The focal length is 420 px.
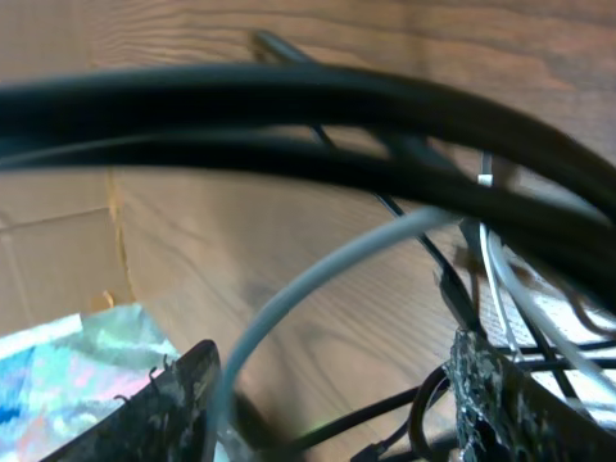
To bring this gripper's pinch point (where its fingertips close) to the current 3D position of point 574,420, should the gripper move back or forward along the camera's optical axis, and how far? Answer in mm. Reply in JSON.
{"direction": "back", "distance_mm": 37}

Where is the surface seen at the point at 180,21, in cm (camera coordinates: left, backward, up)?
(12.4, -40.8, 20.5)

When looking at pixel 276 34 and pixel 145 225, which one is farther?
pixel 145 225

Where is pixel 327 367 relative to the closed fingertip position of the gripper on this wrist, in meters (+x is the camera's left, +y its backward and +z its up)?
(-0.013, -0.250, -0.079)

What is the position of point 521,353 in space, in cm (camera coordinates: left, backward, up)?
(-10.4, -19.8, -6.0)

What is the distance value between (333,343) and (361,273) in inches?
3.09

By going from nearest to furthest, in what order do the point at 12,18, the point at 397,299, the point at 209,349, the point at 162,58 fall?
the point at 209,349
the point at 397,299
the point at 162,58
the point at 12,18

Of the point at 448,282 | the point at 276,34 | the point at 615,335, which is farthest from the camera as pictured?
the point at 276,34

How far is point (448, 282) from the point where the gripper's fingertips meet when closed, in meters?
0.149

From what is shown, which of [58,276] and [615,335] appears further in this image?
[58,276]

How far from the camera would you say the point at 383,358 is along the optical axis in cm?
28.5

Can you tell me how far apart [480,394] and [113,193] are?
0.835 metres

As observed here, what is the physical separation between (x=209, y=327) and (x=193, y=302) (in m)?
0.050

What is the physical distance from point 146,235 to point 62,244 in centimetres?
21.5

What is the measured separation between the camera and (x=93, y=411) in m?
0.930

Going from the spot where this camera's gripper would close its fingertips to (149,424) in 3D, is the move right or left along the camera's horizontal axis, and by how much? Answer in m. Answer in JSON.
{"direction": "left", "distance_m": 0.028}

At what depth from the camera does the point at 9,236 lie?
72.6cm

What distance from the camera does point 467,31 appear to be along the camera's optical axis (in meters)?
0.183

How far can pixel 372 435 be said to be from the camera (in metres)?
0.317

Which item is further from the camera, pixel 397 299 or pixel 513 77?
pixel 397 299

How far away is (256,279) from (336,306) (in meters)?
0.121

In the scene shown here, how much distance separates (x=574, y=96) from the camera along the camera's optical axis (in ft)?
0.509

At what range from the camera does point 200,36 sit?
0.383 meters

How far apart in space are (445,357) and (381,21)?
0.192 m

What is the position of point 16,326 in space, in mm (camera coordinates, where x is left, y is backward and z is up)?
(532, -779, -175)

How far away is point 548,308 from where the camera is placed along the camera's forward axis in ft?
0.602

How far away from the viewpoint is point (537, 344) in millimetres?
191
